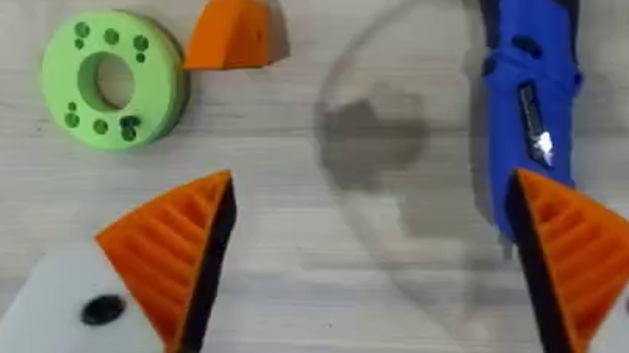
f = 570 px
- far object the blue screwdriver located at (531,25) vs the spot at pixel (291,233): the spot at pixel (291,233)
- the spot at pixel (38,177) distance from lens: 0.414 m
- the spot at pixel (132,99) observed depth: 0.367 m
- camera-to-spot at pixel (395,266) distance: 0.381 m
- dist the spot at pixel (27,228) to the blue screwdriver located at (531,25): 0.363 m
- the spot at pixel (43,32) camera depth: 0.391 m
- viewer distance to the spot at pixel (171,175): 0.396 m
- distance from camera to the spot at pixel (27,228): 0.425 m
